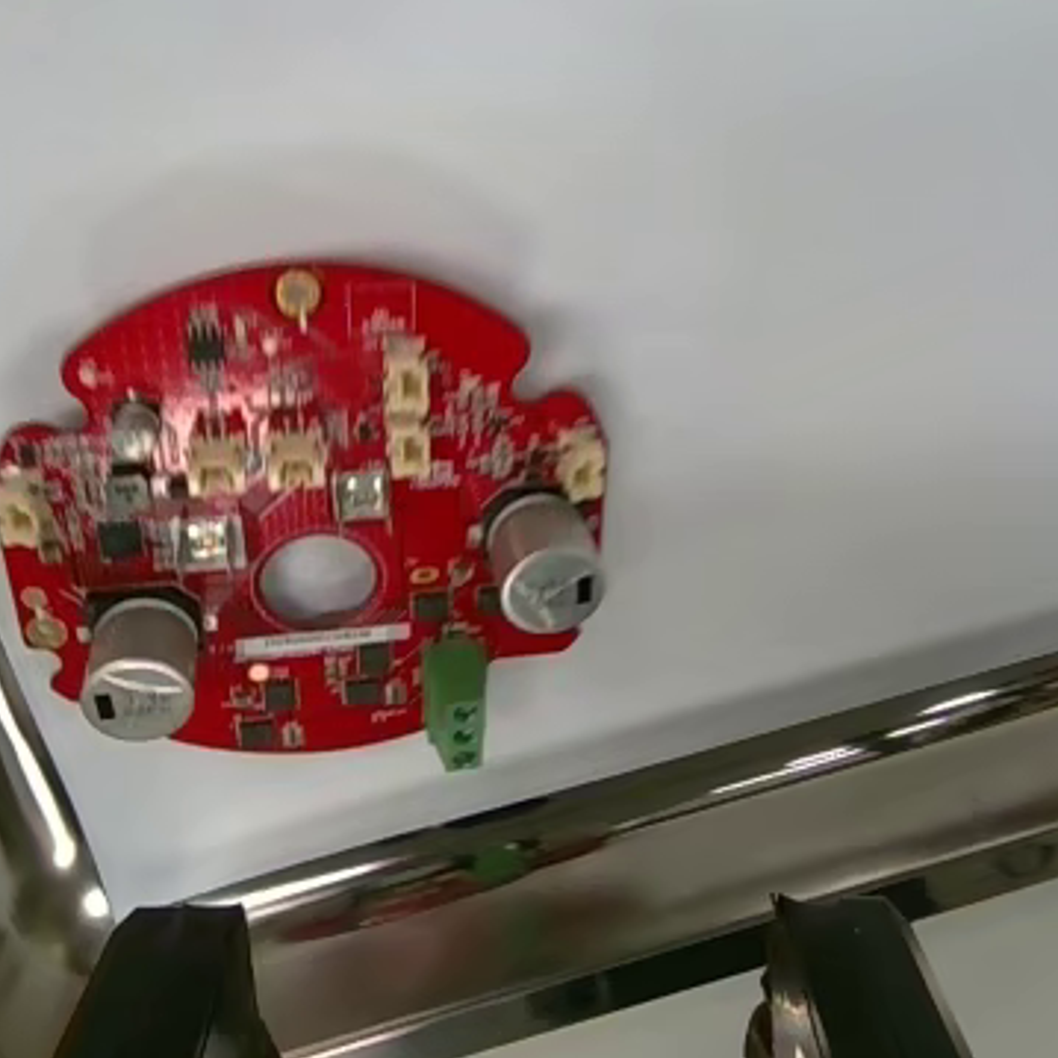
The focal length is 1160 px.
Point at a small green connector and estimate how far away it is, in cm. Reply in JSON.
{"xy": [452, 679], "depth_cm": 18.8}
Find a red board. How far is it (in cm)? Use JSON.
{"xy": [225, 384], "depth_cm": 16.3}
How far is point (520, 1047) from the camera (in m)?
0.238
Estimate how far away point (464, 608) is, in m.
0.191
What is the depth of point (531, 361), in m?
0.185
